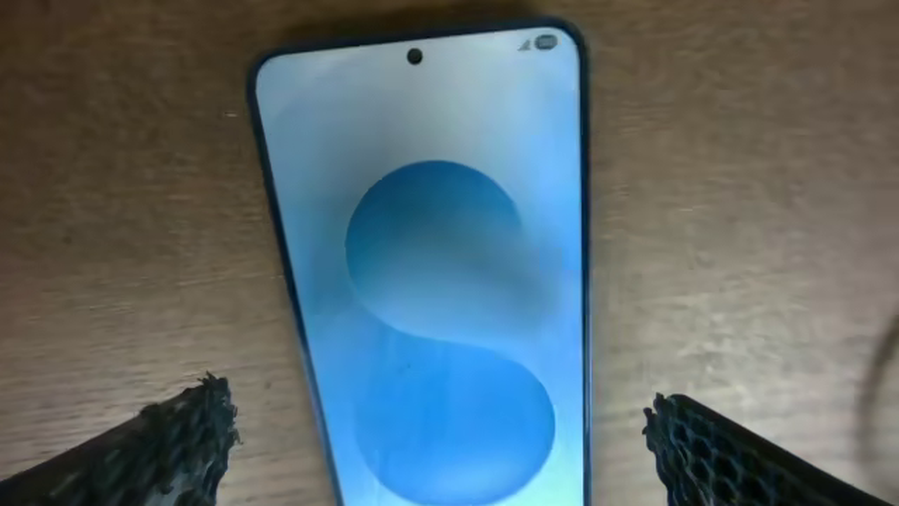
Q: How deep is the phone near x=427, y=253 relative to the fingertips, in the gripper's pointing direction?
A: 3.3 cm
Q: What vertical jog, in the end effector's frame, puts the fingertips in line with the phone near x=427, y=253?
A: up by 2.1 cm
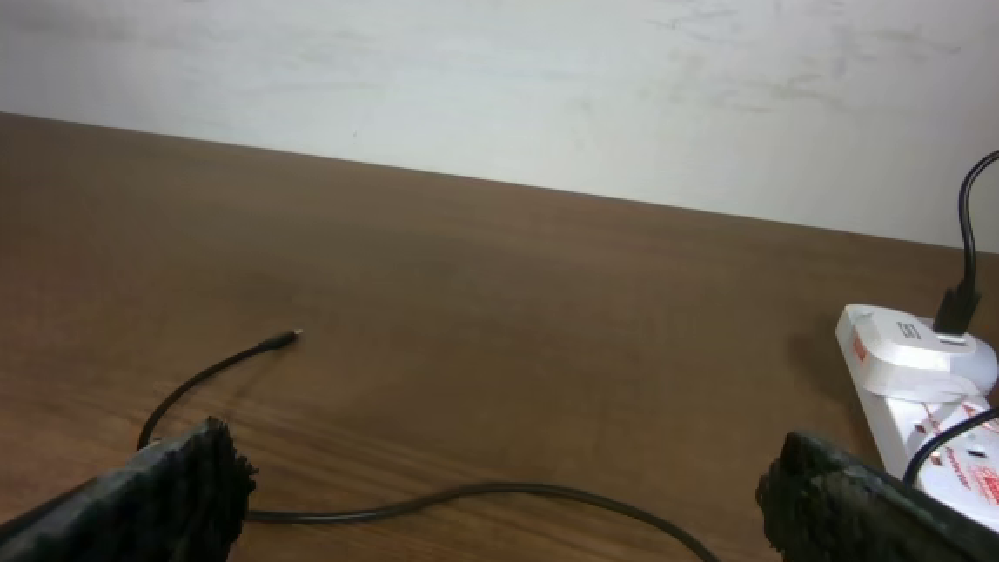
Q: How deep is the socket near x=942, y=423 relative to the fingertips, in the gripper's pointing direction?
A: 16.8 cm
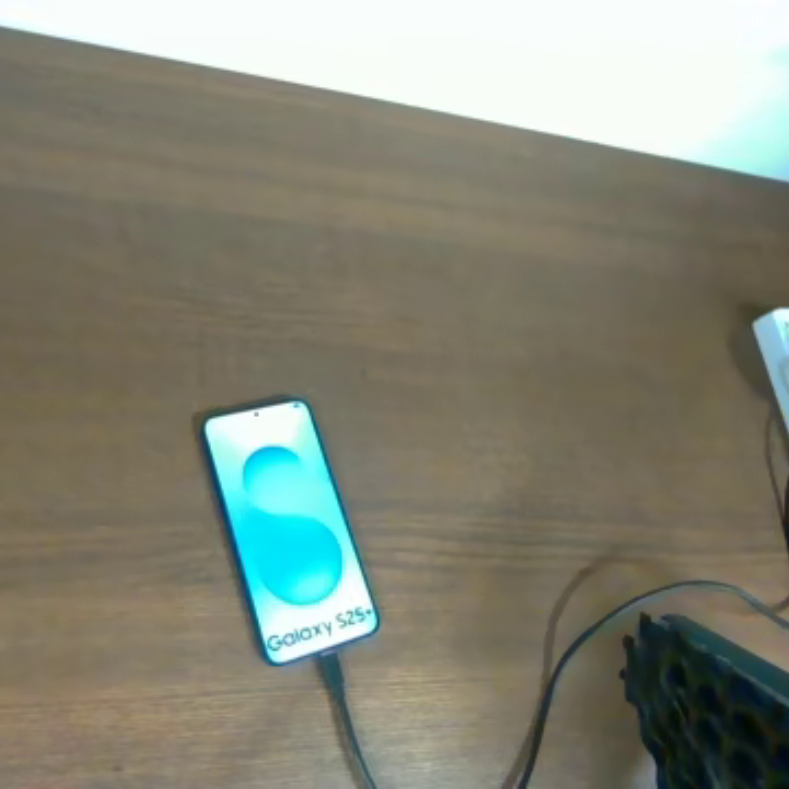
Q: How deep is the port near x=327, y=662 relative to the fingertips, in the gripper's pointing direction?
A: 24.2 cm
